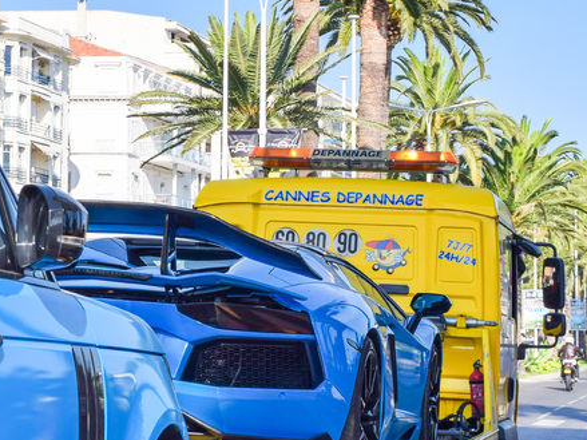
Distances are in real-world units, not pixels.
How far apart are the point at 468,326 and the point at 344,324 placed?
3.52m

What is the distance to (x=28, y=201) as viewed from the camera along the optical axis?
8.92 feet

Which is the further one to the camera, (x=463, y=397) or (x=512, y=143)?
(x=512, y=143)

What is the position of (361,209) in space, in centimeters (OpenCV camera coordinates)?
(48, -8, 869)

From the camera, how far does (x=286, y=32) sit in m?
32.1

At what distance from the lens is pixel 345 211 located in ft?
28.6

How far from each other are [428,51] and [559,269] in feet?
74.5

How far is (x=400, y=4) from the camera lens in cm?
2841

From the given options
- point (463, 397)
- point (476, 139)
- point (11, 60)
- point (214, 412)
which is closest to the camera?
point (214, 412)

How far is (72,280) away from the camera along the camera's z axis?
15.8 feet

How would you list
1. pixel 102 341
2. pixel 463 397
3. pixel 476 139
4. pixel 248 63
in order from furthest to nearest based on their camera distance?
pixel 476 139
pixel 248 63
pixel 463 397
pixel 102 341

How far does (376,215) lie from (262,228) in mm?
819

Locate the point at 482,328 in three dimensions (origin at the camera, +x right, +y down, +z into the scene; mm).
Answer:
(1280, 736, 8318)

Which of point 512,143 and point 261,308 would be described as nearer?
point 261,308

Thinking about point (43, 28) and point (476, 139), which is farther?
point (43, 28)

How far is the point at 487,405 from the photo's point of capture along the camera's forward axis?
811cm

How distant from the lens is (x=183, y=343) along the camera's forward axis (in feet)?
15.4

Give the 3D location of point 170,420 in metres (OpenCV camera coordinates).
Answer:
(-0.37, 0.60, 3.64)

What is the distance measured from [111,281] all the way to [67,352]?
78.3 inches

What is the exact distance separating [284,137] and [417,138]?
1203cm

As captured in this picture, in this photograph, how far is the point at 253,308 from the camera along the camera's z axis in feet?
15.5

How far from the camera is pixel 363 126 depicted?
92.6 feet

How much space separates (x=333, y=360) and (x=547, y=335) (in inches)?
245
